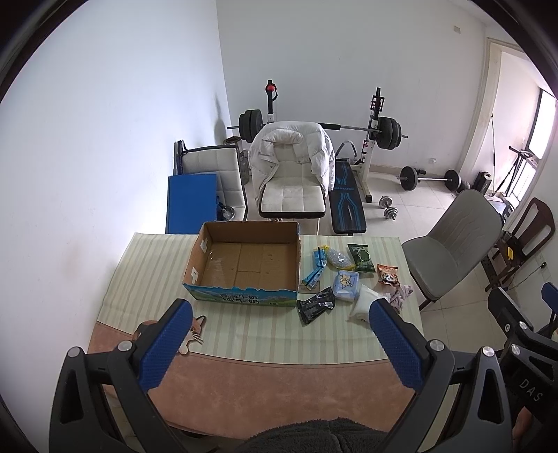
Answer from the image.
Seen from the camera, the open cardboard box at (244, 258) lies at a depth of 72.9 cm.
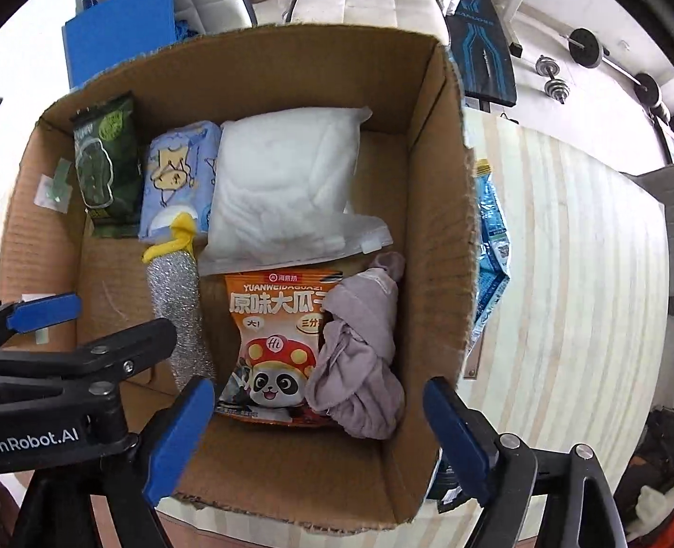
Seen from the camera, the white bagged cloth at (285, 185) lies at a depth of 16.2 cm.
